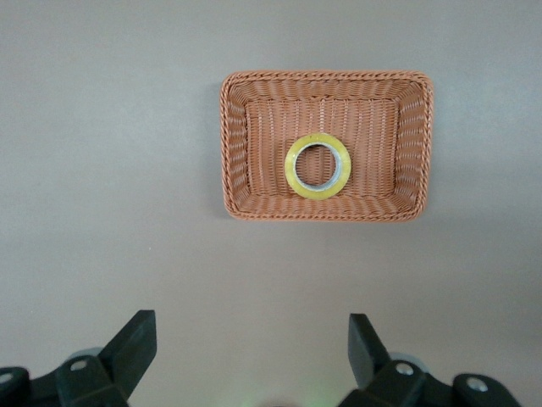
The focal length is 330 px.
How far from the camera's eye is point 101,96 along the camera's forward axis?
601 millimetres

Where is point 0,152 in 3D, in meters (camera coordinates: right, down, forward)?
(-0.526, -0.106, 0.626)

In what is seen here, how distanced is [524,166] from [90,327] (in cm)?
91.7

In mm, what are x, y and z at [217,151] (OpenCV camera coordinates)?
(-105, -104, 613)

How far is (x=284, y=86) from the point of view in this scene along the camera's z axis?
0.550 m

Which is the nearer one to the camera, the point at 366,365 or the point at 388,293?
the point at 366,365

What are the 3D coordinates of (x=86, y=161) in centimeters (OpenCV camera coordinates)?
(-35.8, -8.7, 62.5)

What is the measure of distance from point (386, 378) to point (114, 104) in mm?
647

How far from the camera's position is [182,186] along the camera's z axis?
0.627 m

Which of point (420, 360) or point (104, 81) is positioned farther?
point (420, 360)

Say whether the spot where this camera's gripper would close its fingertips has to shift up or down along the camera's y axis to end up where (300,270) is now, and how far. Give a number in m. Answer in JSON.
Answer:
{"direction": "down", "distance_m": 0.064}

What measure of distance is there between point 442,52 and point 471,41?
5.0cm

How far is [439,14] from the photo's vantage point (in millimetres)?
556

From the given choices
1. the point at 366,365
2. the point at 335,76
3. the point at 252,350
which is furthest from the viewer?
the point at 252,350

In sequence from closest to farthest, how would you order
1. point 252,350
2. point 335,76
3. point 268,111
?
1. point 335,76
2. point 268,111
3. point 252,350

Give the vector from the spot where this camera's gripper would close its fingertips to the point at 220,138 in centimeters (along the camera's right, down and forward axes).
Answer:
(-7.8, -17.7, 38.4)

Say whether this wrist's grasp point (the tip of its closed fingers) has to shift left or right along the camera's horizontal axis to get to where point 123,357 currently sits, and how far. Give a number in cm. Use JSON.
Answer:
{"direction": "left", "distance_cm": 4.4}

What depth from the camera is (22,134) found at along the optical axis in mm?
619

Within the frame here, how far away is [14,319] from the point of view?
0.692m

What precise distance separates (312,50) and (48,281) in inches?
27.20

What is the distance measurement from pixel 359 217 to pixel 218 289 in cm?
31.3

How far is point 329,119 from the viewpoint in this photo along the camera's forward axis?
23.31 inches

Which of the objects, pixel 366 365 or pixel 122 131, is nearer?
pixel 366 365

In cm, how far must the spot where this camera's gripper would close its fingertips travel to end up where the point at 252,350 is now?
57.6

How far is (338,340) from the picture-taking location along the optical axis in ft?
2.216

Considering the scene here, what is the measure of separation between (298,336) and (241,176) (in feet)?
1.144

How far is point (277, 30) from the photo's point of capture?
1.871 feet
